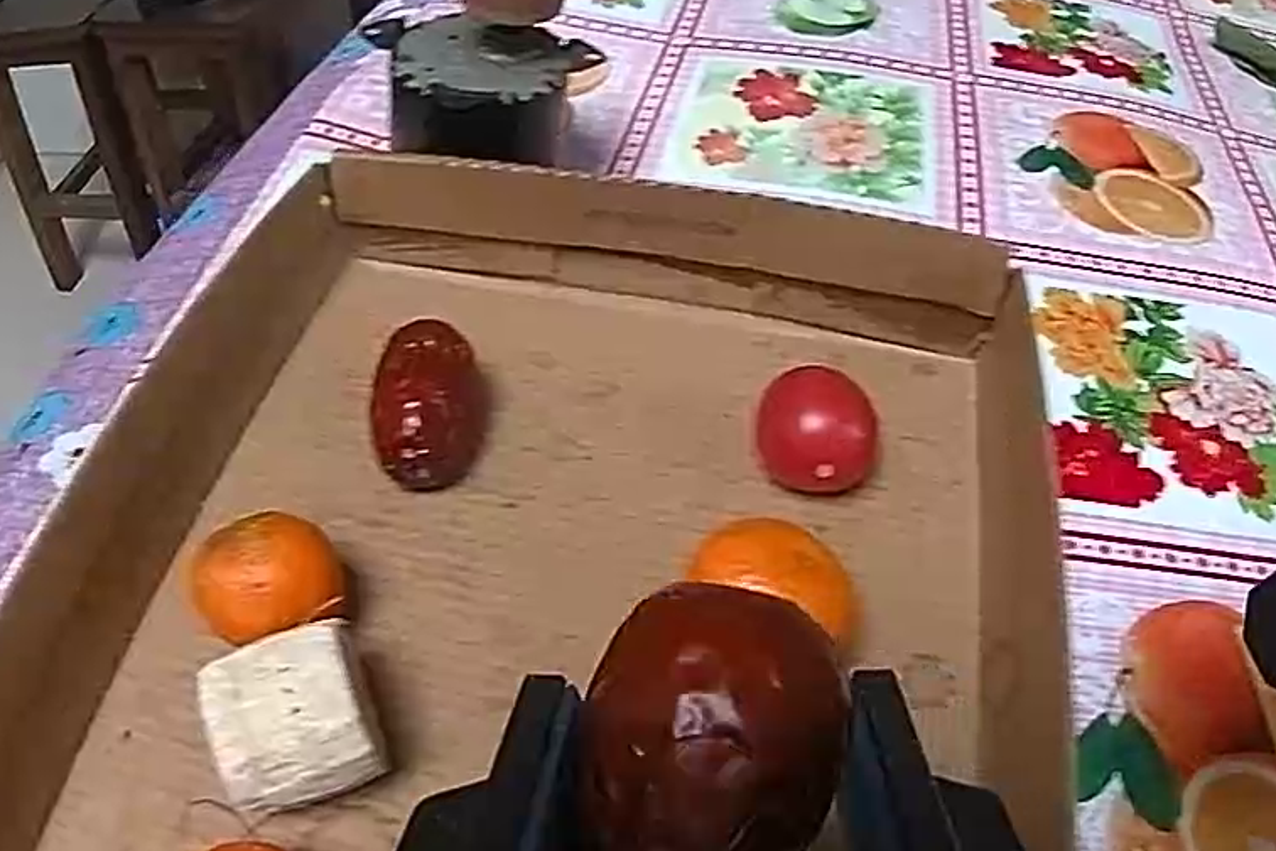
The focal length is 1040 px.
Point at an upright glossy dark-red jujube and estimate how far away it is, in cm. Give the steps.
Location: (708, 784)
Endpoints: (581, 787), (832, 802)
Span in the image = sqrt((832 - 581)^2 + (802 - 787)^2) = 251 px
Actual span ≈ 2.6 cm
Depth = focal length * actual span / span in the image = 1040 * 2.6 / 251 = 10.8 cm
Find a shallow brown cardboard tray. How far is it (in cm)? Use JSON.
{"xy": [117, 547], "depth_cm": 21.2}
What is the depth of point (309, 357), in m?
0.280
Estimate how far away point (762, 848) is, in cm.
10.1
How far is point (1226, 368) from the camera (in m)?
0.302
